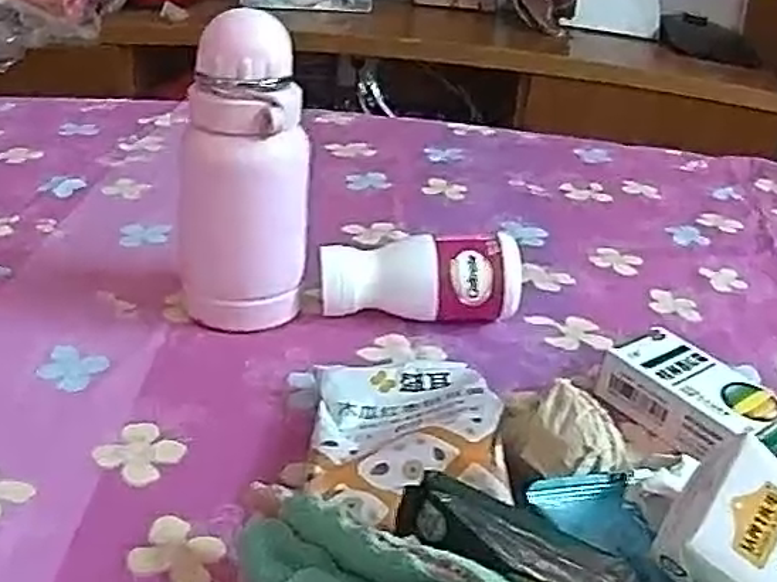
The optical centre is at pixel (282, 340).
Report the vector from the camera to the small bottle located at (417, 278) as three numbers in inches, with axes x right, y down, z forward.

2.8, -1.9, 18.3

Identify the pink flask and give its position relative to the camera as x, y, z in inches, using the axes x right, y down, z forward.

-0.8, -3.8, 16.7

